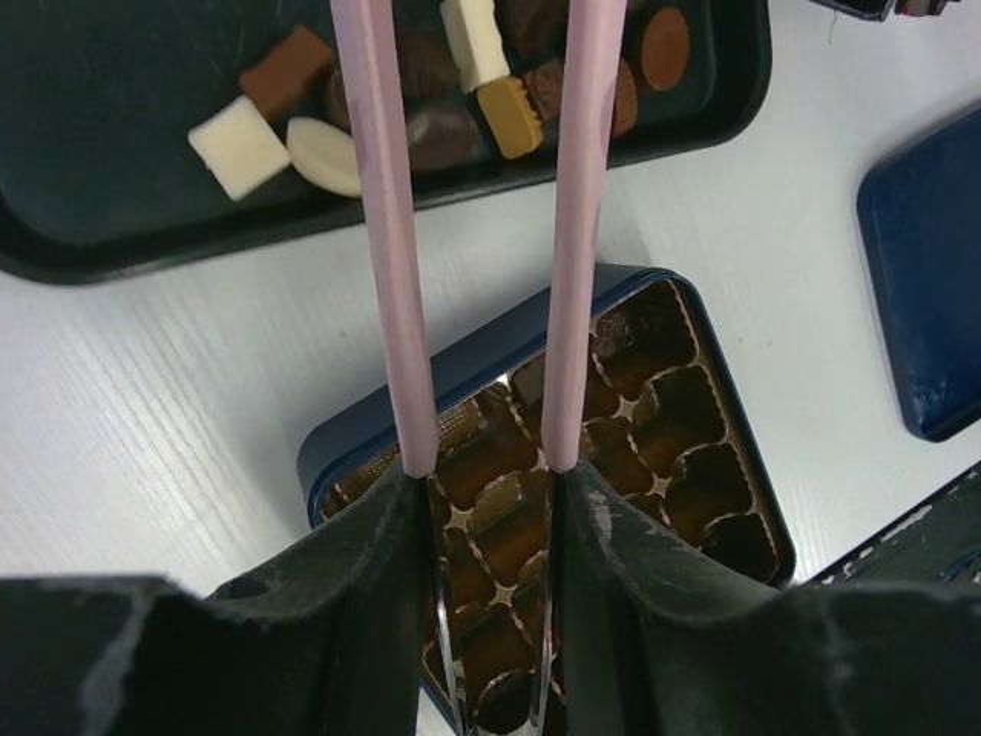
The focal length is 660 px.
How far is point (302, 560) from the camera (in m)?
0.082
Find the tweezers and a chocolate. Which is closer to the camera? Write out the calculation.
Tweezers: at (397, 276), depth ≈ 9.5 cm
Chocolate: at (276, 80), depth ≈ 24.4 cm
Comparison: 9.5 < 24.4
Closer: tweezers
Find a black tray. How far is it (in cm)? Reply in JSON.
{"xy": [49, 92], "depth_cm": 23.6}
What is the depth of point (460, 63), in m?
0.271
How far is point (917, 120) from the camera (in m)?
0.381
